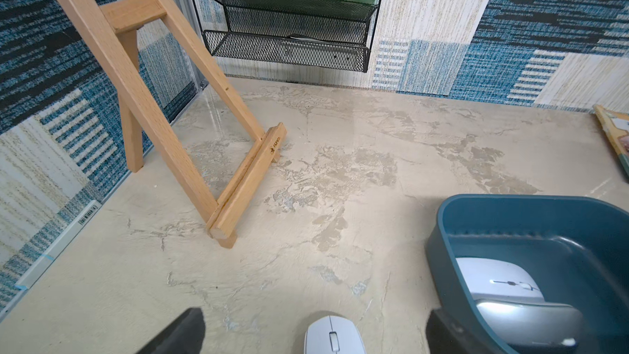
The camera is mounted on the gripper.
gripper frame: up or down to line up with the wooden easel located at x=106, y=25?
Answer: up
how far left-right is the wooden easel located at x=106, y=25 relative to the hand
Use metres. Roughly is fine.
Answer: left 0.17 metres
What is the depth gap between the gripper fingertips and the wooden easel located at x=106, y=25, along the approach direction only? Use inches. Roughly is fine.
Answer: around 6 inches
